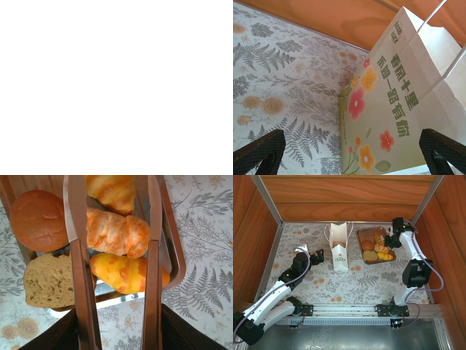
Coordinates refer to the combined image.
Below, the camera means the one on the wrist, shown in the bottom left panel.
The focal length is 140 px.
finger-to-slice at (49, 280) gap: 17.1 cm.
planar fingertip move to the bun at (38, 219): 11.0 cm left and 4.0 cm up.
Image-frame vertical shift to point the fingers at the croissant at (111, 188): Up.
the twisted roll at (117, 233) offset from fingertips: 0.2 cm left, 2.2 cm up and 11.7 cm forward.
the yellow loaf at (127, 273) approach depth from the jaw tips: 10.6 cm.
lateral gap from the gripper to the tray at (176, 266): 9.5 cm right.
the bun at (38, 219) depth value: 19.2 cm.
